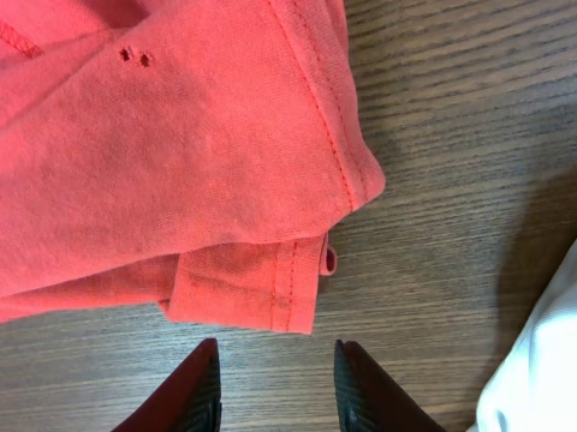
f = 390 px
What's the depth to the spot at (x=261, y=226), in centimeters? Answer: Roughly 12.5 centimeters
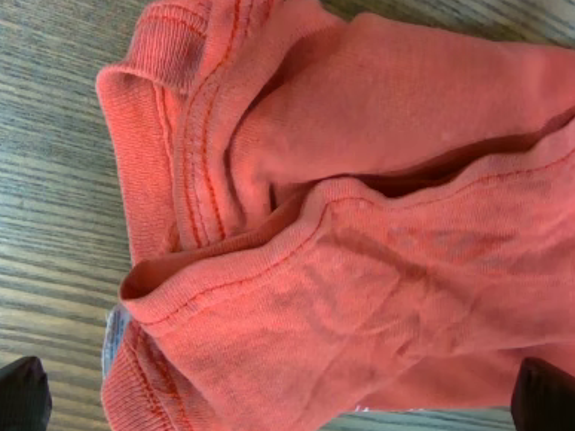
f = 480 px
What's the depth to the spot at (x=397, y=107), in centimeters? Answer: Roughly 13.6 centimeters
